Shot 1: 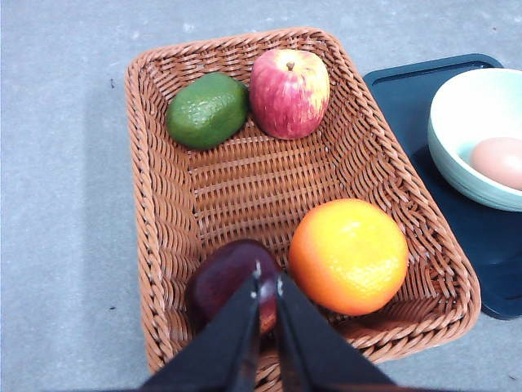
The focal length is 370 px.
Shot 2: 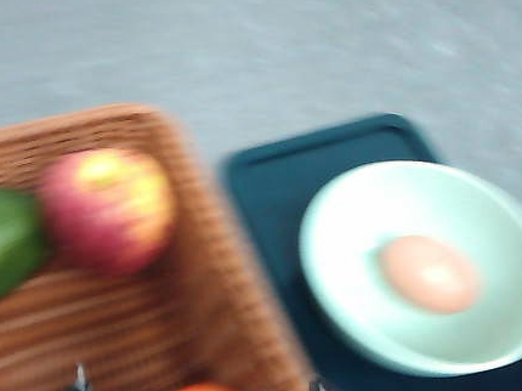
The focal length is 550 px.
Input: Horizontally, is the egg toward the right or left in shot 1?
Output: right
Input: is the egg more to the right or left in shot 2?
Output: right
